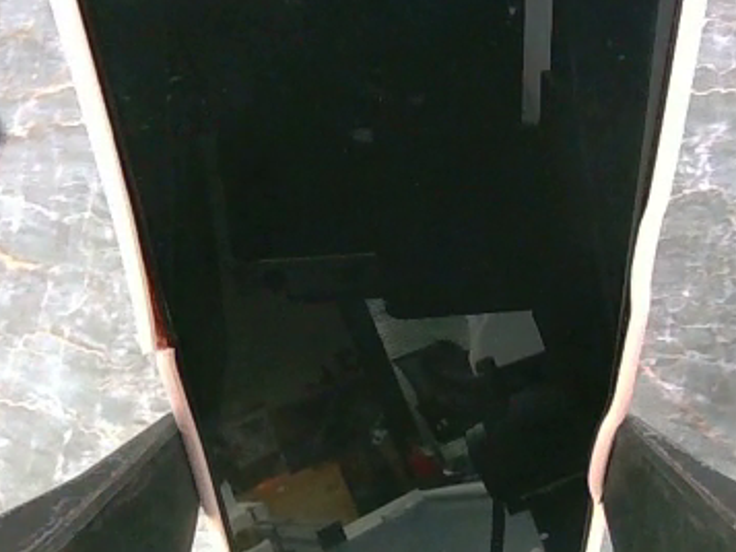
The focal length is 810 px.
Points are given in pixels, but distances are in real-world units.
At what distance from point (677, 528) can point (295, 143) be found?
7.1 centimetres

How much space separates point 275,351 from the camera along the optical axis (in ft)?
0.409

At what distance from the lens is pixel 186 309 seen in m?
0.119

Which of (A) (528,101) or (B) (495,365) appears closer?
(A) (528,101)

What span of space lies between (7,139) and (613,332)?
0.391 metres

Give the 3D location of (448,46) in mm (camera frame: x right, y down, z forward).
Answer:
(10, -28, 100)

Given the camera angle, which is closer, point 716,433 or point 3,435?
point 716,433

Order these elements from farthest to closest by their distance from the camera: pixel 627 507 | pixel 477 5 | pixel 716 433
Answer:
pixel 716 433
pixel 627 507
pixel 477 5

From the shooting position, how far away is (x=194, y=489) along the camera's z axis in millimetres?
138

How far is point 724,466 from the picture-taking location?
27.5 cm

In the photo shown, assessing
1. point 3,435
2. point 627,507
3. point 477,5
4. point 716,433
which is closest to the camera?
point 477,5

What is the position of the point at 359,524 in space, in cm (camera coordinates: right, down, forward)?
(-0.1, 4.6, 14.7)

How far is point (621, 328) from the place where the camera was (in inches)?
4.74

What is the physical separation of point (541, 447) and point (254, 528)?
54 mm

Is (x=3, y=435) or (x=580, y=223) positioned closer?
(x=580, y=223)

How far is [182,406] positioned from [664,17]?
0.293 feet

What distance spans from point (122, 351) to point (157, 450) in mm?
266

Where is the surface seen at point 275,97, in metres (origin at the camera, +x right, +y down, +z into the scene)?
(-0.012, -0.022, 0.104)

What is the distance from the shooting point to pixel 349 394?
0.130 meters

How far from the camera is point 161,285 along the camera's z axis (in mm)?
116

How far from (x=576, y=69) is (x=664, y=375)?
0.705ft

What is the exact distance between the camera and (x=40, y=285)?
40.3cm

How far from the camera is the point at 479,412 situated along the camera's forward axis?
0.132m
